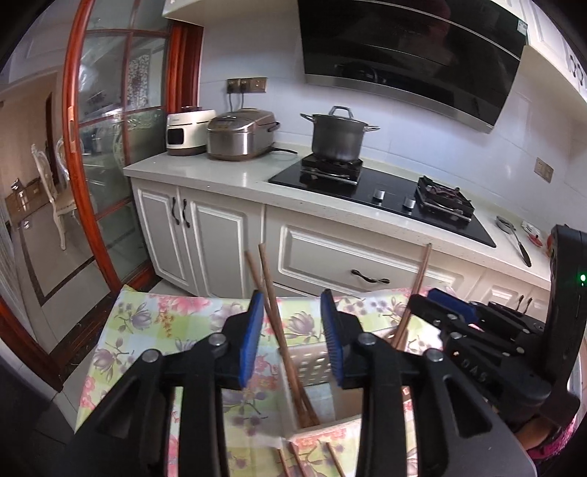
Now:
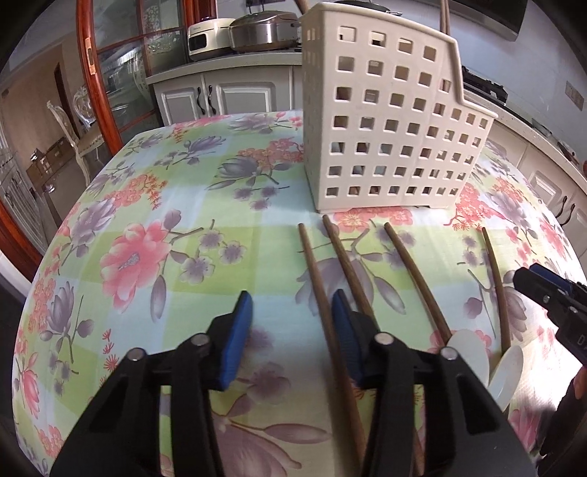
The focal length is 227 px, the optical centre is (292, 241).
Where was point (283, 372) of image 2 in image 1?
out of view
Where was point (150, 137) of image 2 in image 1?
[138, 310]
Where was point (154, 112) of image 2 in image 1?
[130, 200]
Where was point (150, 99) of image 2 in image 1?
[126, 181]
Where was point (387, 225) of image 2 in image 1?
[328, 443]
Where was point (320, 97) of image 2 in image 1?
[290, 430]
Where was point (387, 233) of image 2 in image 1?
[327, 447]
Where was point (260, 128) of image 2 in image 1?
hidden
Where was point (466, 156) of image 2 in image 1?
hidden
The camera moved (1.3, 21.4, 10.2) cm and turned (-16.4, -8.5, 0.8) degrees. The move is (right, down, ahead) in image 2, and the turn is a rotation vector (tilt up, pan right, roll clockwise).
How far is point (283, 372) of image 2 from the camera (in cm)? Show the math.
Same point in image 1: out of view, so can't triangulate
Depth by eye ~ 10.5 cm
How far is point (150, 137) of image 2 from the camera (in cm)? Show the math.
Same point in image 1: (138, 310)
Lens distortion: too large to triangulate
Depth by eye ~ 31.9 cm
